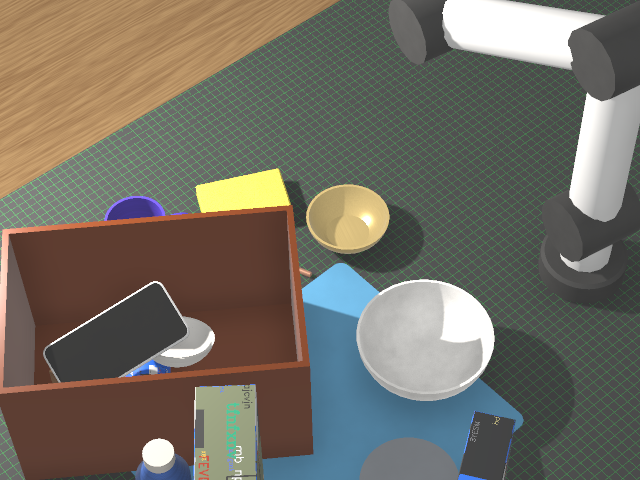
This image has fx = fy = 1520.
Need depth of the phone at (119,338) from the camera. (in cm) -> 156 cm.
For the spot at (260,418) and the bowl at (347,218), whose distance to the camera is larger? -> The bowl at (347,218).
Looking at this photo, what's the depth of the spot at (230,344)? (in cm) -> 167 cm.
